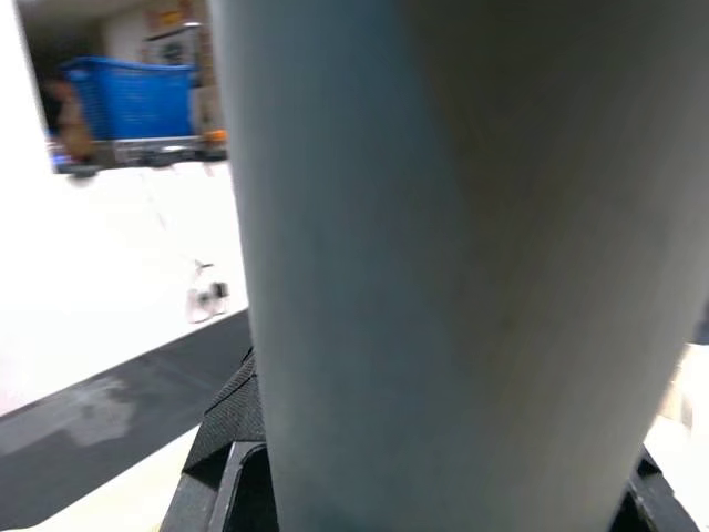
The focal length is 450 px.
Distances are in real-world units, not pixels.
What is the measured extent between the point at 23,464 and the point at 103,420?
6.1cm

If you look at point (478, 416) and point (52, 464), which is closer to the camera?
point (478, 416)

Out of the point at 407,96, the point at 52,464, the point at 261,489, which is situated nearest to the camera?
the point at 407,96

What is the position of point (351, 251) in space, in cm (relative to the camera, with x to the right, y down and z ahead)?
(0.0, -0.1, 4.5)

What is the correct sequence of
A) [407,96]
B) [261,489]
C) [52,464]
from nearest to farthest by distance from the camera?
[407,96], [261,489], [52,464]

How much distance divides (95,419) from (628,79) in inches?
18.30

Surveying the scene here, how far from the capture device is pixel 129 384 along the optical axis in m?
0.450

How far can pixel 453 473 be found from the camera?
53 millimetres

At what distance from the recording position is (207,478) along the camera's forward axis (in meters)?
0.065

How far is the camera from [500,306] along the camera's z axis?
0.044m

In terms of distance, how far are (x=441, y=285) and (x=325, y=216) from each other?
13 mm

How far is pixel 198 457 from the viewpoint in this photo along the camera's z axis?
0.219 feet

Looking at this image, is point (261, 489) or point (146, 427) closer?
point (261, 489)

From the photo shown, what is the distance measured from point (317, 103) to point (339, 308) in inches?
0.82

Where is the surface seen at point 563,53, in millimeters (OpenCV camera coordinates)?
(17, -17, 37)

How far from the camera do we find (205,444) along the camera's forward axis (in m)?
0.069

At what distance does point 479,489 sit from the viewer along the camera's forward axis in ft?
0.177

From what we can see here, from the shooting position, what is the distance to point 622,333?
0.154 feet

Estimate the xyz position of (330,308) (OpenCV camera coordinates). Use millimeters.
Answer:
(-3, 5, 49)

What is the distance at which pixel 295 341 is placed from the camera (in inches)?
2.08

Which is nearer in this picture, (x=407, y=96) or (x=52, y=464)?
(x=407, y=96)
